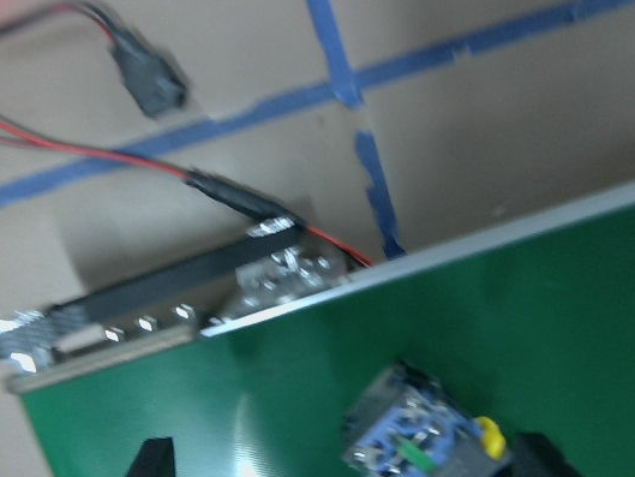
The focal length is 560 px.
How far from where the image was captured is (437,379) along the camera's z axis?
0.651 ft

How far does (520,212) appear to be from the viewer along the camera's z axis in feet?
0.86

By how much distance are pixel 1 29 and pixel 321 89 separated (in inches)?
5.82

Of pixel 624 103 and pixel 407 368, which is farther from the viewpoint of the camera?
pixel 624 103

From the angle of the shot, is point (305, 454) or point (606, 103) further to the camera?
point (606, 103)

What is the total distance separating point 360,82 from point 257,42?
5.0 cm

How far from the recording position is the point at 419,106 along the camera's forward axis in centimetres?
25.6

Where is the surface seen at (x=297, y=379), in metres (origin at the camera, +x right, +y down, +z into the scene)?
(-0.007, 0.051, 0.199)

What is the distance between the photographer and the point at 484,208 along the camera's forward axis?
0.26m

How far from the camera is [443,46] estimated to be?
252 mm

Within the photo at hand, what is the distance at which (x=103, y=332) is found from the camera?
0.21 meters

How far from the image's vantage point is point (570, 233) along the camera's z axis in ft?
0.62

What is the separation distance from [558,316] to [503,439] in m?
0.05

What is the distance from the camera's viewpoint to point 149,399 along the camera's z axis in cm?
20.0

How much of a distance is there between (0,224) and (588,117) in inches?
11.00

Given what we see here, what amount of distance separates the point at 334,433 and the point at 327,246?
87mm

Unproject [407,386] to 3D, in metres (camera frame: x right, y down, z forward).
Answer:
(0.031, 0.051, 0.194)

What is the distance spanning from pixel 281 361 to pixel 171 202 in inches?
4.13

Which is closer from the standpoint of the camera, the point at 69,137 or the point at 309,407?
the point at 309,407

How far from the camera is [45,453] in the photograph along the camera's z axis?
205mm

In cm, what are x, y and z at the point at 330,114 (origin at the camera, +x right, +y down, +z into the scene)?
(0.6, -5.6, 25.6)
